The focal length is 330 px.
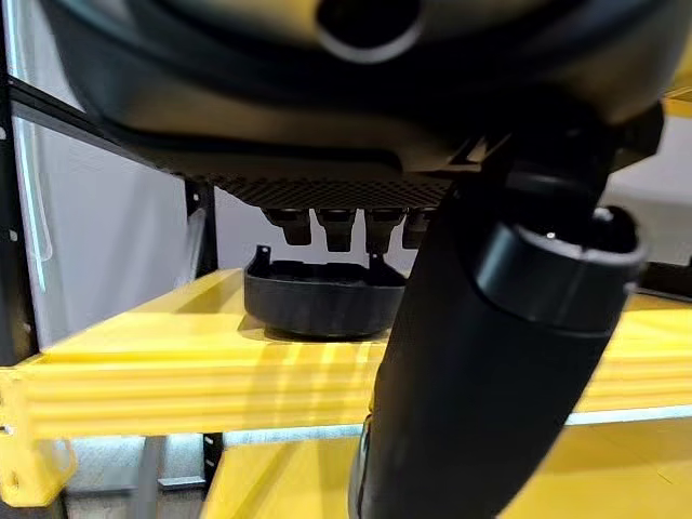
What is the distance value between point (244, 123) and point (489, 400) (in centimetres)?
5.7

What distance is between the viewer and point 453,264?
53mm

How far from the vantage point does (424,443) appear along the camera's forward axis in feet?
0.20

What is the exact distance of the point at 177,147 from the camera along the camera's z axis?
5.6 cm

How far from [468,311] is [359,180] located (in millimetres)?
38

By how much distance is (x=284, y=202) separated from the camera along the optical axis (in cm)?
9.6

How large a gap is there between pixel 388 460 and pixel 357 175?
5.9cm

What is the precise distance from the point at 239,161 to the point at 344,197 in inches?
1.25

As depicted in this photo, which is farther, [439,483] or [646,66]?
[439,483]

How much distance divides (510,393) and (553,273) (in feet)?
0.07

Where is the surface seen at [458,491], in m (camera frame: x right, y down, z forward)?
(0.018, 0.042, 0.064)

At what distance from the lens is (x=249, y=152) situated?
0.06 metres

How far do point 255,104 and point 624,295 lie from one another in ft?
0.18

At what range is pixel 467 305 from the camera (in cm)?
4.9

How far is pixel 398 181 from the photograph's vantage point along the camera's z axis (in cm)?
7.0

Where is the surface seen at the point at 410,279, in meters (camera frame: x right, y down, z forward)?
(0.010, 0.001, 0.070)

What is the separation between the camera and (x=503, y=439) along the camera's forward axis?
5.5 cm

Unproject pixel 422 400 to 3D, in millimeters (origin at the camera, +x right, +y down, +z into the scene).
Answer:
(11, 23, 59)

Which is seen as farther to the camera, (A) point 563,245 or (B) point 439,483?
(B) point 439,483

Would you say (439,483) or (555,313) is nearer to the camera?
(555,313)

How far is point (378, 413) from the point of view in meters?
0.08
